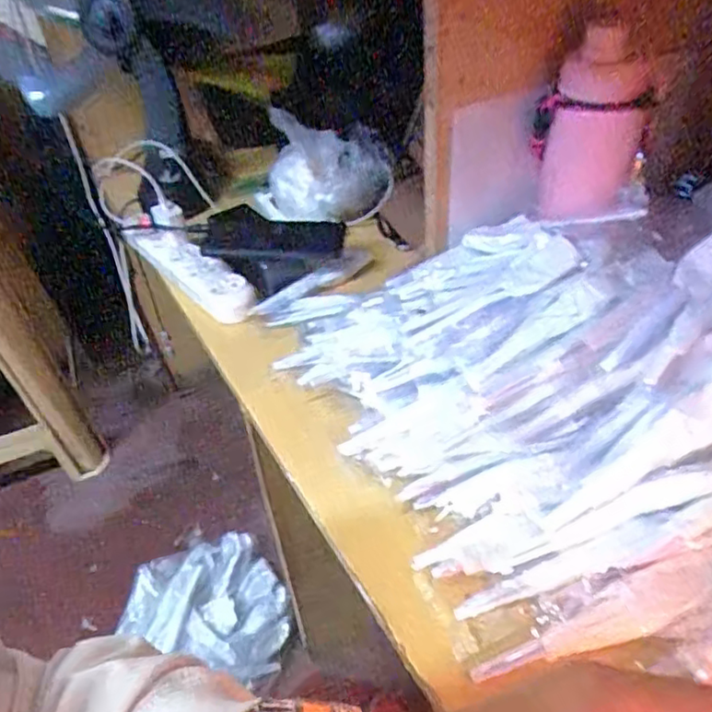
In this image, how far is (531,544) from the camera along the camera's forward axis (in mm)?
403

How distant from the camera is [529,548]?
40.2 centimetres

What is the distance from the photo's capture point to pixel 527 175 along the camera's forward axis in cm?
56.5

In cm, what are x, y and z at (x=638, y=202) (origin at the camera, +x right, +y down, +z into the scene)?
(24.2, -13.1, 53.7)

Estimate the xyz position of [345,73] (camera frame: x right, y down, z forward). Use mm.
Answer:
(-17, -457, 1009)

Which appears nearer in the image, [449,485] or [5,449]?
[449,485]

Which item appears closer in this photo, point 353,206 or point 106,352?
point 353,206

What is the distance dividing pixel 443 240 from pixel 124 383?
0.935 m

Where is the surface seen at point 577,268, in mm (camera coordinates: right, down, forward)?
(178, -70, 501)

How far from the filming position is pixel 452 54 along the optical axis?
1.636ft

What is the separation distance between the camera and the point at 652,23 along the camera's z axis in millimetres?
478

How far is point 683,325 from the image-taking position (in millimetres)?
446

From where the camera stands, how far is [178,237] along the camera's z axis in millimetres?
772

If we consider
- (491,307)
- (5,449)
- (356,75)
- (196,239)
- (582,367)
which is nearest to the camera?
(582,367)

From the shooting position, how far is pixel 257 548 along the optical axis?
1.048m

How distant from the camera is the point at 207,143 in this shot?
3.996 ft

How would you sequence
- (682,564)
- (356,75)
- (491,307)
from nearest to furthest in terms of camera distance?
(682,564) → (491,307) → (356,75)

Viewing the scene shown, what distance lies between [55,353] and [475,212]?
37.73 inches

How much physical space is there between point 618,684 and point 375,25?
37.73 inches

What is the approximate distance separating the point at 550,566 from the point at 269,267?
452mm

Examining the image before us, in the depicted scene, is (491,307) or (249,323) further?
(249,323)

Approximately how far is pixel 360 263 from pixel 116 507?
2.696 ft

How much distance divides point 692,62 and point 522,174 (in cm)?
14.8
